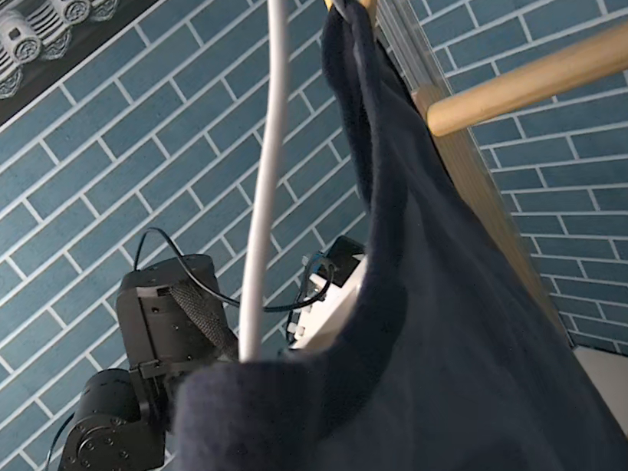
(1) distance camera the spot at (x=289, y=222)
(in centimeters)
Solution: around 81.3 centimeters
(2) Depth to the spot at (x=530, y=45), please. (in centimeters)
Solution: around 76.2 centimeters
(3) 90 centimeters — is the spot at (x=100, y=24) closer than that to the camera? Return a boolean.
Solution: true
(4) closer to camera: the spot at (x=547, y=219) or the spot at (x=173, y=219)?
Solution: the spot at (x=173, y=219)
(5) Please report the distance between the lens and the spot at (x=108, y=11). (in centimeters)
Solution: around 66.0 centimeters
